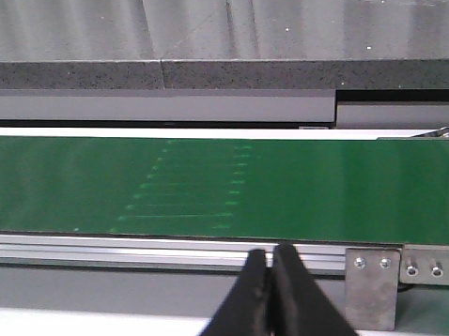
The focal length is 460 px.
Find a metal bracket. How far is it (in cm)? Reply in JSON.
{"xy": [374, 266], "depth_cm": 29.3}
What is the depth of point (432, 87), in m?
0.560
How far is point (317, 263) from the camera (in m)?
0.300
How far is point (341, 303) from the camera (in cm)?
32.0
